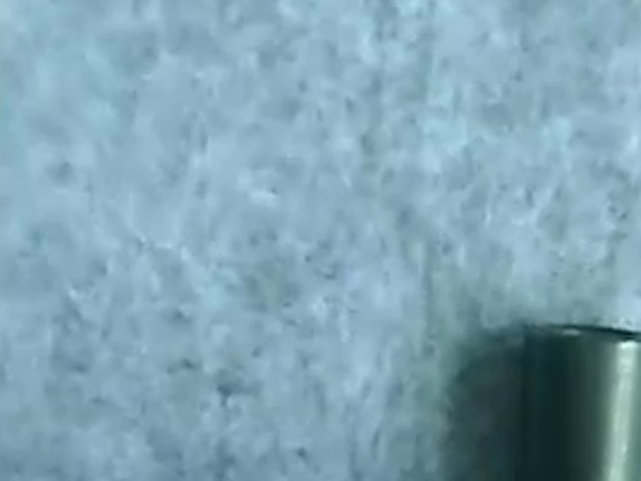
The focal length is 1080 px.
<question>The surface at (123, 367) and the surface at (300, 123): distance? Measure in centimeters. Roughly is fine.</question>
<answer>approx 4 cm</answer>
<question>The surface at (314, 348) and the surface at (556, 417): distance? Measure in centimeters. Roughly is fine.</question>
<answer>approx 3 cm</answer>
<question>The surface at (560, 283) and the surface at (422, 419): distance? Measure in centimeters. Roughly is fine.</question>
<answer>approx 3 cm</answer>
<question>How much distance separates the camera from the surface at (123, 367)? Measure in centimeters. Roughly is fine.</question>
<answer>Maybe 14 cm.</answer>
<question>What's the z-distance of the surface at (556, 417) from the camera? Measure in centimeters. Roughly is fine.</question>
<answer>Depth: 13 cm.</answer>
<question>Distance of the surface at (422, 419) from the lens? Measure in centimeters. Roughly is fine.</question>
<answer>About 14 cm from the camera.</answer>
